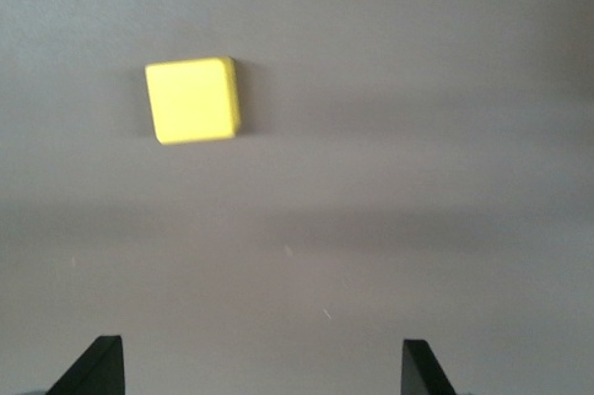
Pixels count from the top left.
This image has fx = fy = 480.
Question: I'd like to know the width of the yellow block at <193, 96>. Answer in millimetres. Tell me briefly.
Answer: Width-wise, the yellow block at <193, 96> comes in at 52 millimetres.

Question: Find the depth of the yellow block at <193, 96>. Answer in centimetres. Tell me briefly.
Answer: Looking through the camera, the yellow block at <193, 96> is about 29.1 centimetres away.

